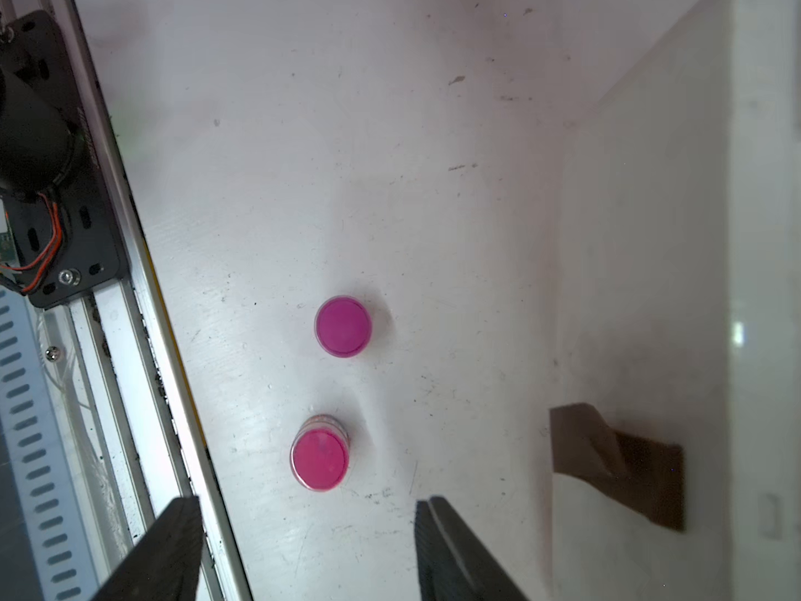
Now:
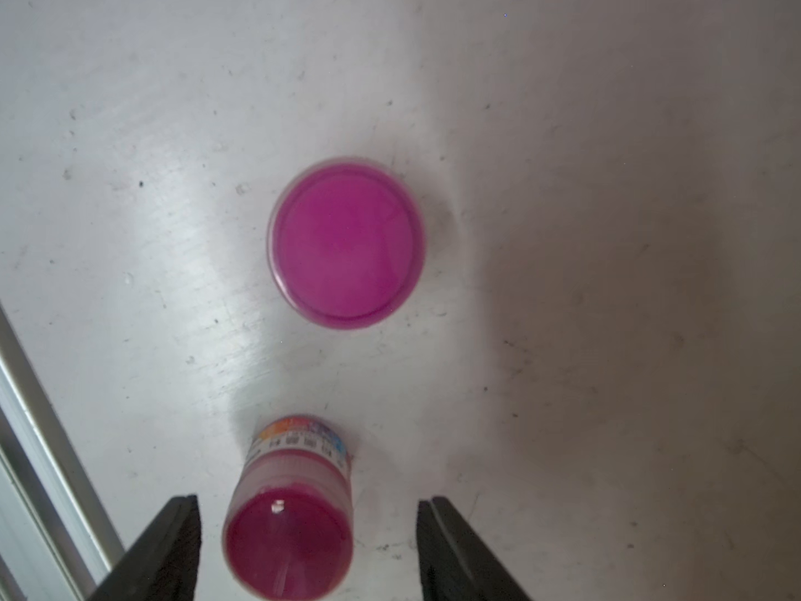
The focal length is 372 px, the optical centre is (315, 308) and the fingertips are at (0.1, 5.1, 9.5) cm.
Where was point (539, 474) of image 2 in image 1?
[448, 449]
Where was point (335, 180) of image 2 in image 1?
[339, 303]
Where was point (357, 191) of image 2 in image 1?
[347, 306]
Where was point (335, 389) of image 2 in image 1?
[341, 400]
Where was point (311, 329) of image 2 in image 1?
[329, 370]
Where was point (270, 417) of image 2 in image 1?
[309, 415]
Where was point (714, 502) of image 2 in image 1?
[540, 465]
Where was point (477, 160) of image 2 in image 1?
[400, 295]
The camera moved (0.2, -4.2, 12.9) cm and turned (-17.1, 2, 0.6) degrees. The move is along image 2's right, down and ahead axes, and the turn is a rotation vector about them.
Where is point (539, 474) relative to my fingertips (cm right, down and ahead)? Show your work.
Same point in image 1: (448, 449)
Lens distortion: small
Corrected for the turn = (448, 449) rotated by (17.1, -2, -0.6) degrees = (427, 330)
Shift in y = 330 − 474 = -144 px
Pixels from centre = 330 − 308 = 22 px
Depth = (focal length × move down − pixels from centre × move ahead) / shift = (372 × (-4.2) − 22 × 12.9) / (-144) = (-1562.4 − 283.8) / (-144) = -1846.2 / (-144) = 12.8 cm
Right of the camera ≈ 7.8 cm
Down from the camera ≈ 5.4 cm
From the fingertips = (right, down, depth) − fingertips = (7.8, 5.4, 12.8) − (0.1, 5.1, 9.5) = (7.7, 0.3, 3.3) cm
Between the fingers? no
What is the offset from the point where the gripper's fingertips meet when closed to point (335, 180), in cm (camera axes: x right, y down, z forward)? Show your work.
Same point in image 1: (339, 303)
Lens distortion: small
Corrected for the turn = (339, 303) rotated by (17.1, -2, -0.6) degrees = (326, 188)
Shift in x = 326 − 335 = -9 px, too small to triangulate
Depth by eye ≈ 7.6 cm
Right of the camera ≈ 0.4 cm
Down from the camera ≈ -2.4 cm
From the fingertips = (right, down, depth) − fingertips = (0.4, -2.4, 7.6) − (0.1, 5.1, 9.5) = (0.3, -7.5, -1.9) cm
Between the fingers? no
